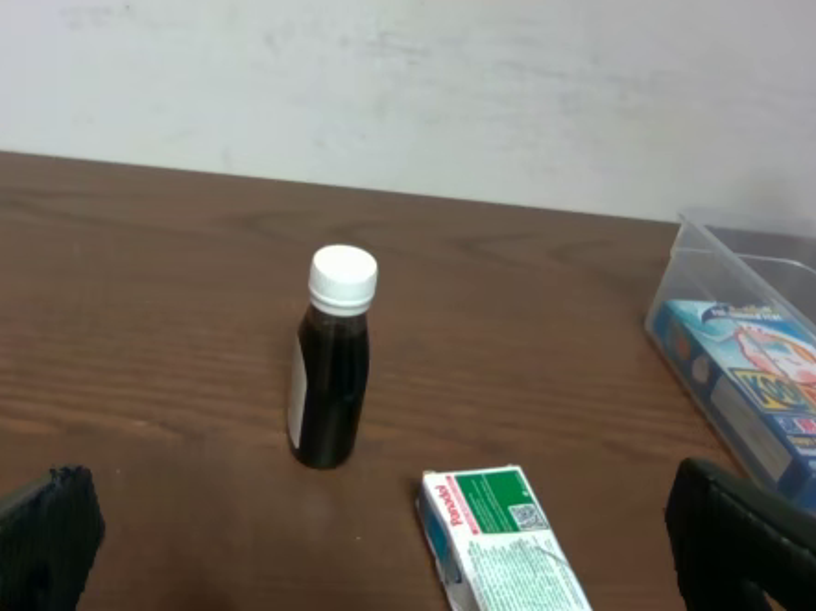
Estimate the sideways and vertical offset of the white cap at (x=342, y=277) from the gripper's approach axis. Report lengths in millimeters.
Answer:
11 millimeters left, then 41 millimeters down
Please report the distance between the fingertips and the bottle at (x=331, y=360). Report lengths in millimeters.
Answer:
~182 millimeters
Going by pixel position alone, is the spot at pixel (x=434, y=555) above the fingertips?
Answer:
no
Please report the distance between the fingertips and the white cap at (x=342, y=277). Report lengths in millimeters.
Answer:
~168 millimeters
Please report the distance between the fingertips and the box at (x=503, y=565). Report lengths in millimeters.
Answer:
~177 millimeters
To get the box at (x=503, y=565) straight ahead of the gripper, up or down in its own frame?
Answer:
down
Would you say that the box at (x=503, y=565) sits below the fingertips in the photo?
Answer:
yes
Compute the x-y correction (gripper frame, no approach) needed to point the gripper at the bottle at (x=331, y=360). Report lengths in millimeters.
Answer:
16 millimeters left, then 82 millimeters down
